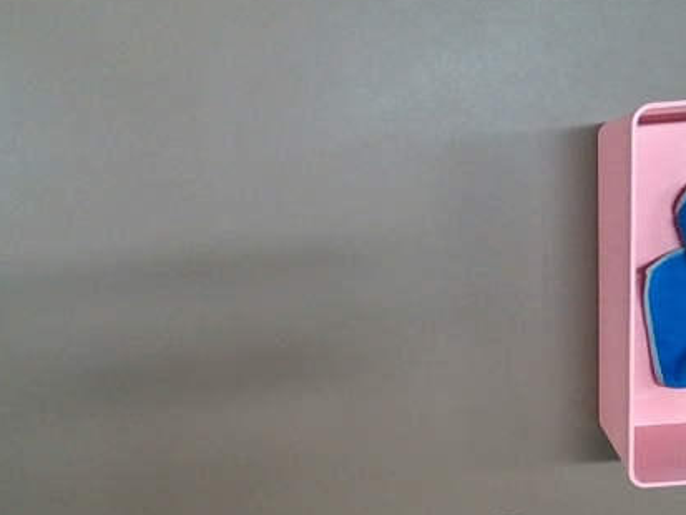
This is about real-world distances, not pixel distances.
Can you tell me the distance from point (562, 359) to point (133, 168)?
17.81 inches

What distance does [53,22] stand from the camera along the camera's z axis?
59.2 cm

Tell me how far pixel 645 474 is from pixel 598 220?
233 mm

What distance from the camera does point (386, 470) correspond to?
25.69 inches

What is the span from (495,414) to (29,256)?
19.20 inches

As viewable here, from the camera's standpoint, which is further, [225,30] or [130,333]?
[130,333]

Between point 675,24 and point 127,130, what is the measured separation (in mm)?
502

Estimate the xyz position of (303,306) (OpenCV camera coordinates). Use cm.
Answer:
(-3.9, 4.8, 62.6)

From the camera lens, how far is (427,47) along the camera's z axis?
584 millimetres

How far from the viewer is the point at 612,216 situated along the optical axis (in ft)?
1.832

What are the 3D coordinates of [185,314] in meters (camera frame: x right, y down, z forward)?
(-0.155, 0.057, 0.631)

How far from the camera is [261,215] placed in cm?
61.2

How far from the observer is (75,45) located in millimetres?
594

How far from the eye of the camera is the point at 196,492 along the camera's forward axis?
26.13 inches

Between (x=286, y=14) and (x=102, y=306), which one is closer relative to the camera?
(x=286, y=14)

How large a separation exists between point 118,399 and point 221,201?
23.2 cm

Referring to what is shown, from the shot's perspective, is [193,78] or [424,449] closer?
[193,78]

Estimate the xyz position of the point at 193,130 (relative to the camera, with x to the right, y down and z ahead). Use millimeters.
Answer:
(-138, -117, 602)

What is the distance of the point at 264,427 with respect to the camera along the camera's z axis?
64.8 centimetres

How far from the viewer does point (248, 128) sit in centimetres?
60.0

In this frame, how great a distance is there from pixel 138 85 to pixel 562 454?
0.547 meters
